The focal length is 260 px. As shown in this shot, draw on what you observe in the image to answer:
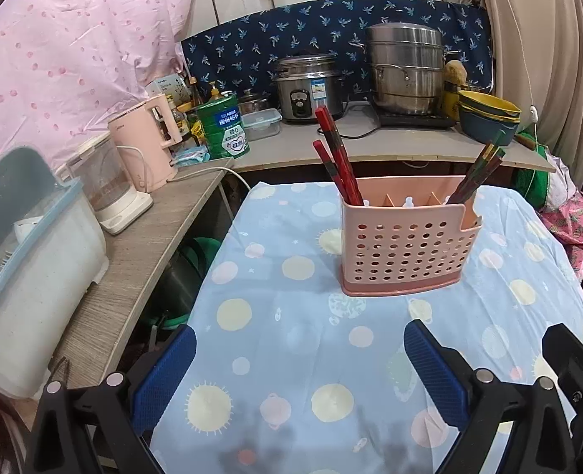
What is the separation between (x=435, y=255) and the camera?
0.923 feet

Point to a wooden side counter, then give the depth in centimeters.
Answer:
(138, 261), 41.0 centimeters

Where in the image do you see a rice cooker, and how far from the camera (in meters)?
(307, 87), 0.780 meters

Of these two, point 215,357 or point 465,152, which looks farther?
point 465,152

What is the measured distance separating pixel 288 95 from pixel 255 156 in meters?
0.296

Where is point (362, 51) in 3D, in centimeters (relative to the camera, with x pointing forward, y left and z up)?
(87.3, -30.2, 81.1)

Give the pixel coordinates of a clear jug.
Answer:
(109,186)

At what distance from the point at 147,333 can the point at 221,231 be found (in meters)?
0.404

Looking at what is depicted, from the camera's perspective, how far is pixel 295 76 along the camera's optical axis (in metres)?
0.766

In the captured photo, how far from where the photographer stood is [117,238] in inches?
19.28

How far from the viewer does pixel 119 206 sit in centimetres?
51.5

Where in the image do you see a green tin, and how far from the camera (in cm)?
(224,125), 66.5 cm

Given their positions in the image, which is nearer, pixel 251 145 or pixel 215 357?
pixel 215 357

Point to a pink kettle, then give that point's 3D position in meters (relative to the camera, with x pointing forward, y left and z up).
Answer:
(151, 140), at (0.574, 0.371, 0.259)

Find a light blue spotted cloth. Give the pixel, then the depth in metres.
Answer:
(297, 353), 0.288 metres

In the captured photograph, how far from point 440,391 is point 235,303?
1.052 ft

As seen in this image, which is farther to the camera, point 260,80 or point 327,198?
point 260,80

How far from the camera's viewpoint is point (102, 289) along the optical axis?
36.8 cm

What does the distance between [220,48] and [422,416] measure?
1.384m

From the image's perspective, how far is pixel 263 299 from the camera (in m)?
0.354

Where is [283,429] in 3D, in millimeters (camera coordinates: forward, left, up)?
(219, 10, -205)

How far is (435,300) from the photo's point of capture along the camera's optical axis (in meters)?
0.304

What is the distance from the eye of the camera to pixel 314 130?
2.709ft
